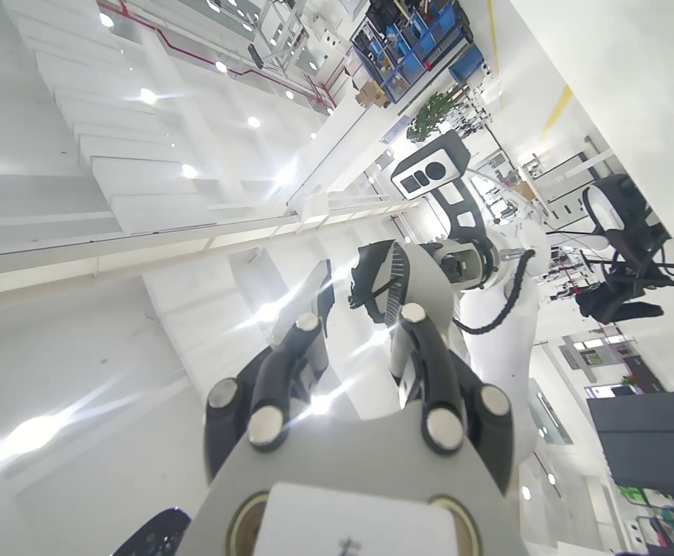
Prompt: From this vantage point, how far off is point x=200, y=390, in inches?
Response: 155.0 in

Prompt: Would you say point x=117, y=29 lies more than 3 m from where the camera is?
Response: Yes

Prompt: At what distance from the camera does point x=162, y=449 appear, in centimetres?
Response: 366.9 cm

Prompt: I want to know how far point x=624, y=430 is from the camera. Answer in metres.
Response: 3.461 m

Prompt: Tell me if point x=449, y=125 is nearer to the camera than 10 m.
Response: Yes

